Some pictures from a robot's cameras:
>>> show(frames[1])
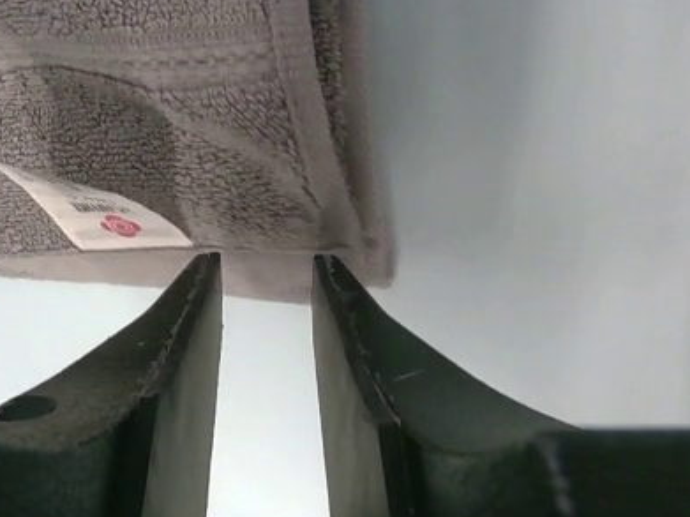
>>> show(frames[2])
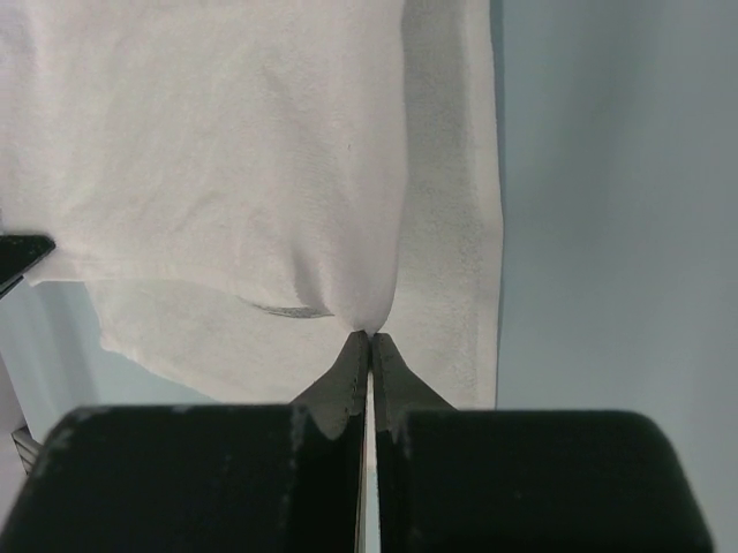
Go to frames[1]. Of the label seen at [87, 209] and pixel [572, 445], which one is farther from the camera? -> the label seen at [87, 209]
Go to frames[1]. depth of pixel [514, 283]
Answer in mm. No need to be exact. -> ~163 mm
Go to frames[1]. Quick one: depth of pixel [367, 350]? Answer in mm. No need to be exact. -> ~99 mm
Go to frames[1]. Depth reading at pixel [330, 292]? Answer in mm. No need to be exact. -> ~130 mm
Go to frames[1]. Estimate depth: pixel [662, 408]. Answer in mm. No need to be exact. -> ~169 mm
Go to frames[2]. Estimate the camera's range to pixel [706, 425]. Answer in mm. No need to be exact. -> ~171 mm
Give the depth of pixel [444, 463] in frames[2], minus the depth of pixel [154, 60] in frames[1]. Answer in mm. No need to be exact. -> -135 mm
